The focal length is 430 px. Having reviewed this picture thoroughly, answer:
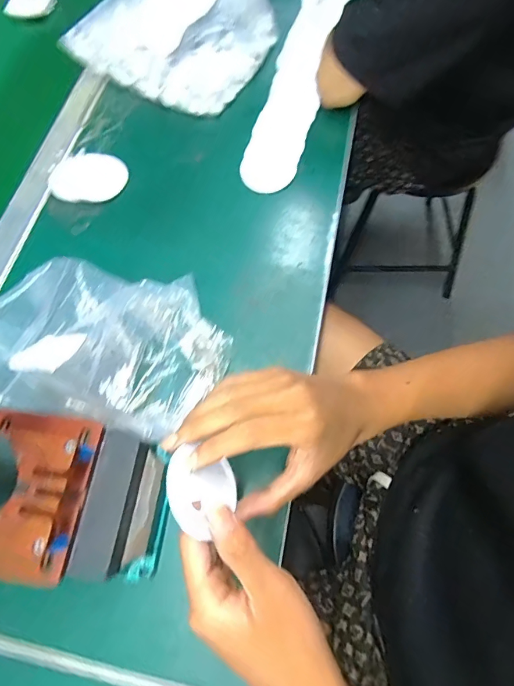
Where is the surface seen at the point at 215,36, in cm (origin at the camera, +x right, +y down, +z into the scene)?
(-5.6, -41.1, 56.0)

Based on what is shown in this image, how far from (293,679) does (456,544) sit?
0.600 feet

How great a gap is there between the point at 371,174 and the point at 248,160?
414 millimetres

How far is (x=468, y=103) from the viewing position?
63.9 cm

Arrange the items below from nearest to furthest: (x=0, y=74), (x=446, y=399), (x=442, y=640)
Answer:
(x=442, y=640) → (x=446, y=399) → (x=0, y=74)

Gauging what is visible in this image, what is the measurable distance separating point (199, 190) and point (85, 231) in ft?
0.463

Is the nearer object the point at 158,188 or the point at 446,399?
the point at 446,399

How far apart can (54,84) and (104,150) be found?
12.00 inches

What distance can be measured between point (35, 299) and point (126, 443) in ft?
0.587

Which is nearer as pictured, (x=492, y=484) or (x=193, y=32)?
(x=492, y=484)

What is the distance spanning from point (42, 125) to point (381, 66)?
56.8cm

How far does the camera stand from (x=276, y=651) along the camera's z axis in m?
0.250

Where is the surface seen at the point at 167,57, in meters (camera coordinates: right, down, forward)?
(-0.119, -0.380, 0.558)

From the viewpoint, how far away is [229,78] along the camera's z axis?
56.2 cm

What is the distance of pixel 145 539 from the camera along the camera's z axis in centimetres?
35.5

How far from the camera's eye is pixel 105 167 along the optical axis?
51.4 cm

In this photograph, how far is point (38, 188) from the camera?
0.500 metres

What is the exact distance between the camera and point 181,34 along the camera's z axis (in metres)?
0.544

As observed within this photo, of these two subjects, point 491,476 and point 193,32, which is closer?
point 491,476

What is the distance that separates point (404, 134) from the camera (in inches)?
27.64

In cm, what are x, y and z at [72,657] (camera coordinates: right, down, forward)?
(-14.1, 24.1, 34.8)

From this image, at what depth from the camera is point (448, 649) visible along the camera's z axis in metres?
0.318

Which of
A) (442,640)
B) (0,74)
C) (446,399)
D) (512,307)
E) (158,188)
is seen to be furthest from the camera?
(512,307)
